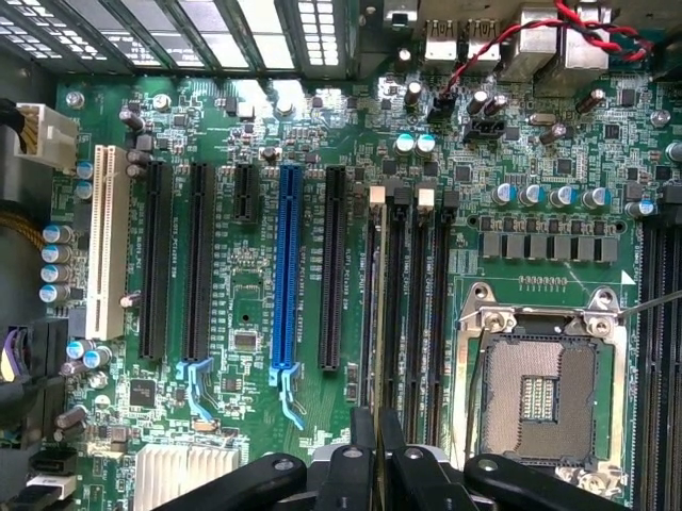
Query: what depth is pixel <541, 51> at
Roughly is fine.
Result: 6 inches
Query: Please estimate how far pixel <21, 324> lies from pixel <637, 462>. Roughly is fine.
Result: 11 inches
Query: Pixel <66, 485> is how far from the camera? Roughly is fine.
Result: 8 inches
Query: What is the depth value of pixel <21, 324>? Roughly is fine.
Result: 7 inches
Query: Is pixel <132, 162> more in the foreground than pixel <257, 32>? Write 1 for yes and 0 for no.
Result: 0
